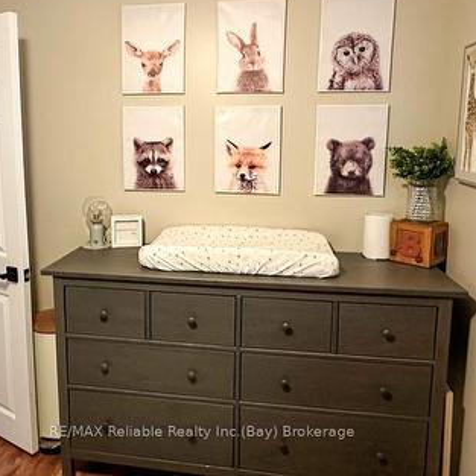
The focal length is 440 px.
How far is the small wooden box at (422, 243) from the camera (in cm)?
181.0
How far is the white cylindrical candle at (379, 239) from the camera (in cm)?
188.1
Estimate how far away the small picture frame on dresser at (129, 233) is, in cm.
213.5
